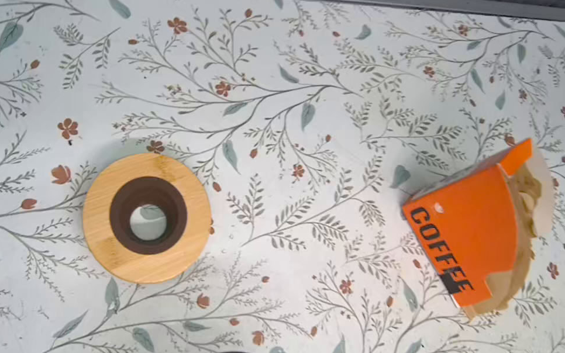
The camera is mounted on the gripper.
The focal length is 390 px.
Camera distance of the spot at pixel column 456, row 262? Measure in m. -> About 0.389 m
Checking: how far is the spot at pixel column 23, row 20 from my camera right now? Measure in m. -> About 0.344 m
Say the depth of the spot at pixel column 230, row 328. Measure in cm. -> About 32.7 cm
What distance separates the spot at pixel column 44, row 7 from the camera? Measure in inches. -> About 14.0 in
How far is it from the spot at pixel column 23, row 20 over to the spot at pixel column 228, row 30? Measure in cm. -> About 19.1 cm
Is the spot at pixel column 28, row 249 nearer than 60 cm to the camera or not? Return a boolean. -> True
